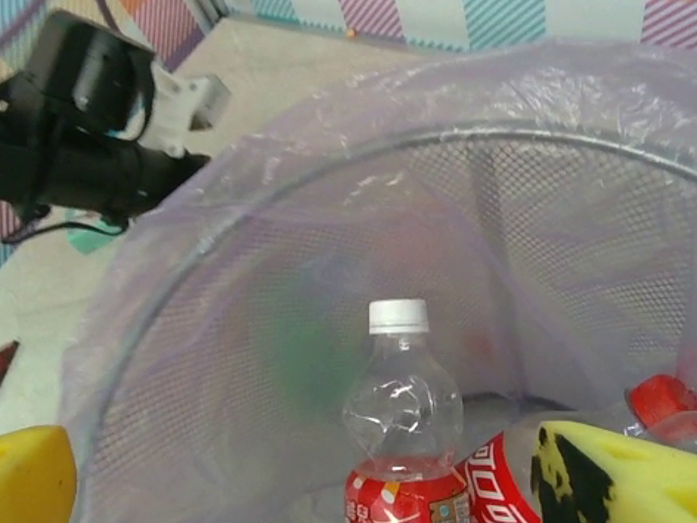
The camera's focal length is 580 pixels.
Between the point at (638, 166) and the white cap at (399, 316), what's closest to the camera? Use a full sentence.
When the point at (638, 166) and the white cap at (399, 316) are compared by distance to the camera, the closer is the point at (638, 166).
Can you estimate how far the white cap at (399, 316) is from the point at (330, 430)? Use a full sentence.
The distance from the point at (330, 430) to the white cap at (399, 316) is 4.6 in.
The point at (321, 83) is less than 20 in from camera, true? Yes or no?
No.
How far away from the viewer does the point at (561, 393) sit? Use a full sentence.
In camera coordinates, the point at (561, 393) has a depth of 14.9 in.
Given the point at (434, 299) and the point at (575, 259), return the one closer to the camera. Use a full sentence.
Between the point at (434, 299) and the point at (575, 259), the one closer to the camera is the point at (575, 259).
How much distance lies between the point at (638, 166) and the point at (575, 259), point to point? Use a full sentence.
As the crow flies, the point at (638, 166) to the point at (575, 259) is 2.5 in.
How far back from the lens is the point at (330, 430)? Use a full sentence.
From the look of it, the point at (330, 430) is 14.9 in from the camera.
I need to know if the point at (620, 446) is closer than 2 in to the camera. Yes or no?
No.
